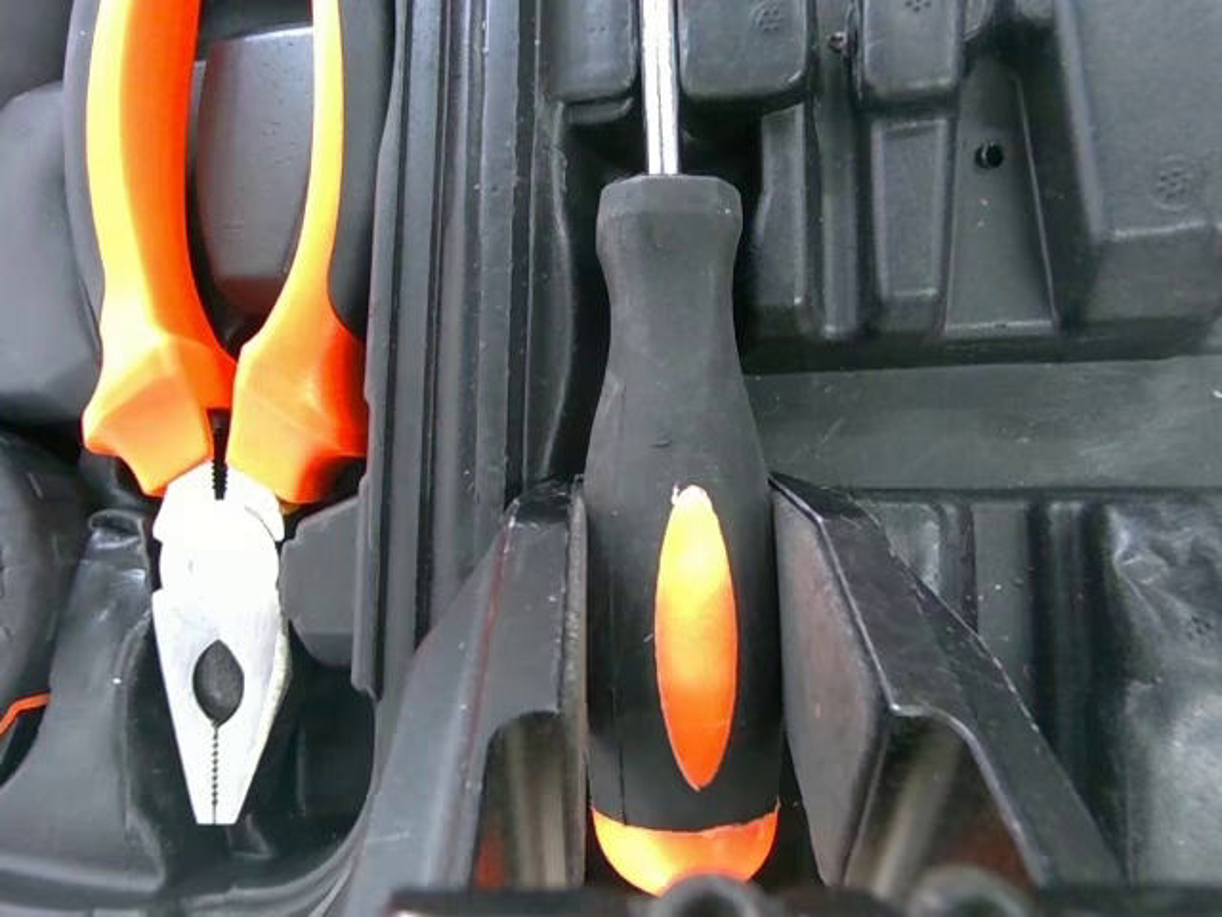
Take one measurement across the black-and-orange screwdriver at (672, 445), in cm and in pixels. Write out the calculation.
True size ≈ 1.8 cm
Endpoints: (590, 446), (758, 444)
Size in pixels = √((758 − 590)² + (446 − 444)²) = 168 px
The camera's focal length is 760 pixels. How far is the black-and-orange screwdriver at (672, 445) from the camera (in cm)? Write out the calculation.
Distance from the camera = focal length × true size / size in pixels = 760 × 1.8 / 168 = 8.1 cm
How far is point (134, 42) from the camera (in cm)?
10.9
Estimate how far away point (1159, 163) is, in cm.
8.1
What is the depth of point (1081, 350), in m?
0.093
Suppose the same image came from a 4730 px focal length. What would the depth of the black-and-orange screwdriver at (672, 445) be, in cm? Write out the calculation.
Distance from the camera = focal length × true size / size in pixels = 4730 × 1.8 / 168 = 50.7 cm
